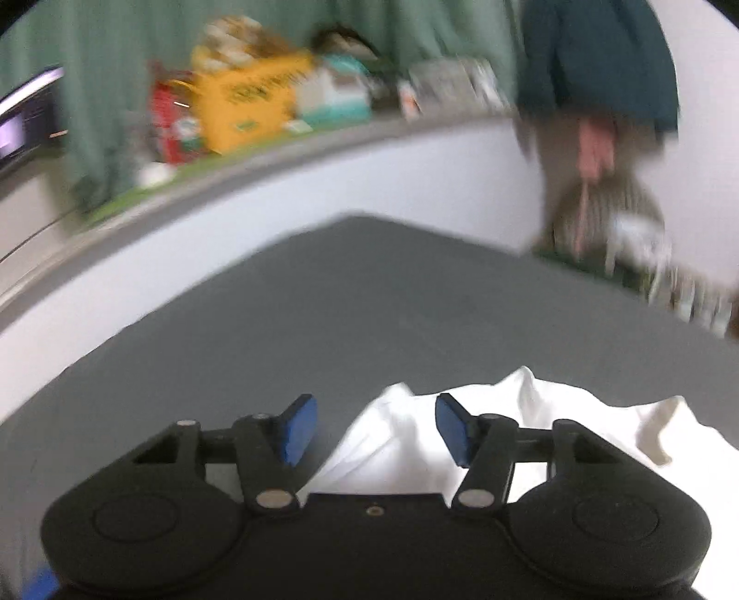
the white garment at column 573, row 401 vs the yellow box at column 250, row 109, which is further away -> the yellow box
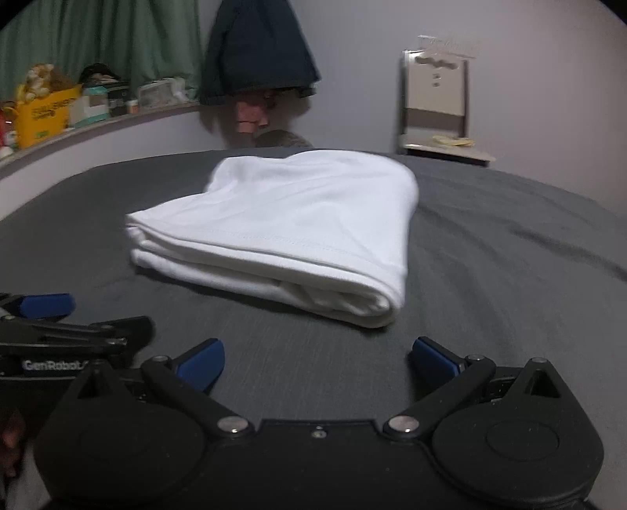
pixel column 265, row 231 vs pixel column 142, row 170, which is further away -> pixel column 142, row 170
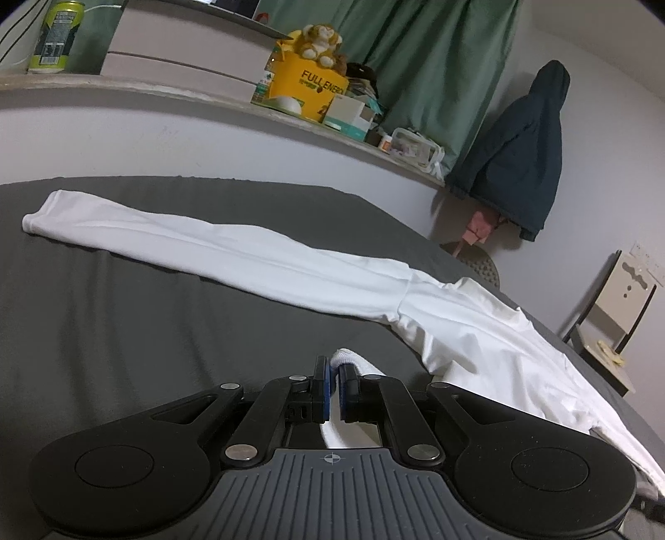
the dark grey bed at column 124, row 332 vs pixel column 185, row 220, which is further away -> pixel column 185, row 220
